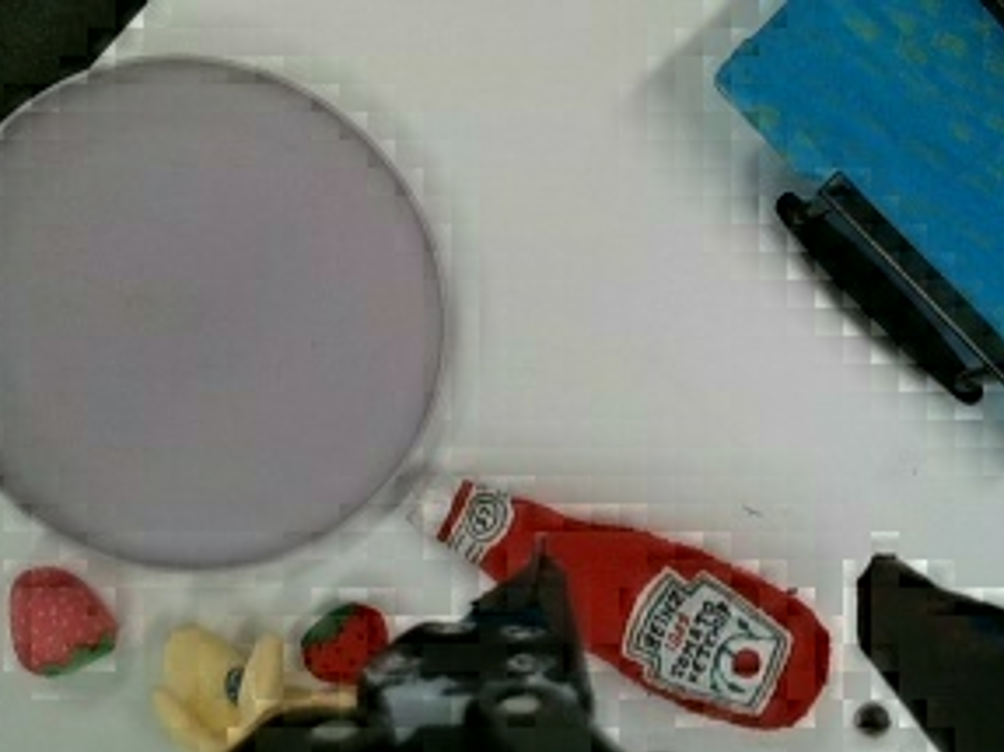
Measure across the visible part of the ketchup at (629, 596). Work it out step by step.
Real size ~ 20.6 cm
Edges: (428, 495), (819, 691)
Size in pixels = sqrt((819 - 428)**2 + (691 - 495)**2) = 437 px
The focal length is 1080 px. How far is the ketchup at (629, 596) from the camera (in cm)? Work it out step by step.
Distance = focal length * real size / size in pixels = 1080 * 20.6 / 437 = 50.9 cm
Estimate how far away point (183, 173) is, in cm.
49.5
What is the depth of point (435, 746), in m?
0.111
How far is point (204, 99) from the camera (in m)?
0.494
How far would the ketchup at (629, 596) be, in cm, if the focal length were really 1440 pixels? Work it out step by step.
Distance = focal length * real size / size in pixels = 1440 * 20.6 / 437 = 67.9 cm
